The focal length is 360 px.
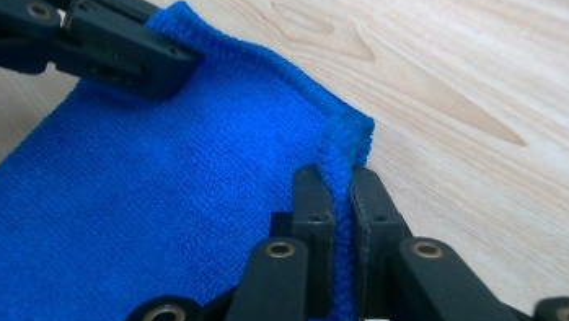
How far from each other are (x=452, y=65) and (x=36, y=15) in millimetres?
152

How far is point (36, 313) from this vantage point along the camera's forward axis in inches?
3.92

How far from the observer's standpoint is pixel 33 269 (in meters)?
0.105

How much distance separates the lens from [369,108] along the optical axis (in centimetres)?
14.9

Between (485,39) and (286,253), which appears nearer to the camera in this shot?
(286,253)

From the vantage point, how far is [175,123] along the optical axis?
124 mm

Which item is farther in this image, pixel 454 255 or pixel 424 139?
pixel 424 139

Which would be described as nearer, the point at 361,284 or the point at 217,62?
the point at 361,284

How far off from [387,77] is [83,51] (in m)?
0.115

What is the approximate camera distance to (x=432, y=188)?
0.131 metres

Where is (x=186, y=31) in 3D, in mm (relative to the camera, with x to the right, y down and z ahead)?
(-28, -37, 105)

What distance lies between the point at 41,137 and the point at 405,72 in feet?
0.483

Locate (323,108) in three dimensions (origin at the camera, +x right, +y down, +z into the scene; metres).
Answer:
(0.013, -0.017, 0.114)

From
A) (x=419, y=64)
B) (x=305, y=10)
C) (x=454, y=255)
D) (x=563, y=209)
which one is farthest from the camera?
(x=305, y=10)

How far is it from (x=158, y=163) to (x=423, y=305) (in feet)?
0.309

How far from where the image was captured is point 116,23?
11.0 centimetres

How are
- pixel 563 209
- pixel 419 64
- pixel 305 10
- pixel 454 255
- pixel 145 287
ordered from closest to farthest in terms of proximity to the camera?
pixel 454 255, pixel 145 287, pixel 563 209, pixel 419 64, pixel 305 10

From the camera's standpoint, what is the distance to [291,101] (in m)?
0.118

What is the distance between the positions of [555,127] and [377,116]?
0.071m

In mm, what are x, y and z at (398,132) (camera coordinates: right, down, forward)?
(47, -11, 143)

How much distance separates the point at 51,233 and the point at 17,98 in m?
0.090

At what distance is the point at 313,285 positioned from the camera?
0.074 metres

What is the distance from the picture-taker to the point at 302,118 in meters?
0.115
